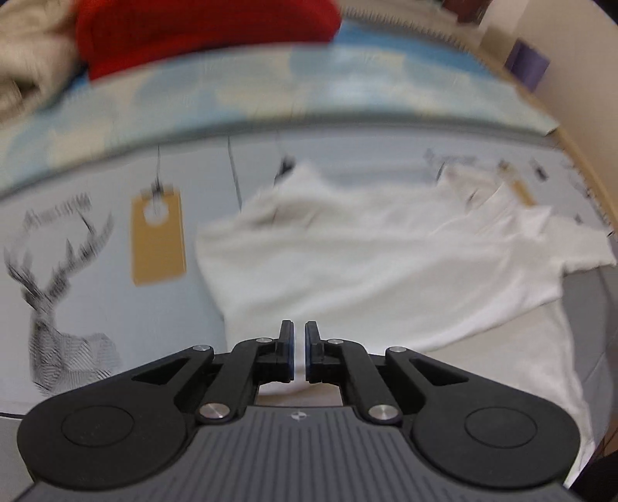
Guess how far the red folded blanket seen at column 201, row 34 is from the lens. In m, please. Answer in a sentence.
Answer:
The camera is separated from the red folded blanket seen at column 201, row 34 by 0.420m.
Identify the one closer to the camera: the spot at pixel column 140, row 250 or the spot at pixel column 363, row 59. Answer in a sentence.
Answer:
In this photo, of the spot at pixel column 140, row 250 and the spot at pixel column 363, row 59, the one closer to the camera is the spot at pixel column 140, row 250.
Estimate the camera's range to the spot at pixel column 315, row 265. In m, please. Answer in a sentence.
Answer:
The camera sees the spot at pixel column 315, row 265 at a depth of 0.269m.
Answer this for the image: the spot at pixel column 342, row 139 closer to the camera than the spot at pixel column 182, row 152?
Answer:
No.
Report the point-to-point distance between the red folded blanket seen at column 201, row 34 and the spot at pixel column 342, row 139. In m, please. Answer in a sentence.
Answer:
The distance separating the red folded blanket seen at column 201, row 34 and the spot at pixel column 342, row 139 is roughly 0.379m.
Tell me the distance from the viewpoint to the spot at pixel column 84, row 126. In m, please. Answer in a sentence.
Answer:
The spot at pixel column 84, row 126 lies at roughly 0.339m from the camera.
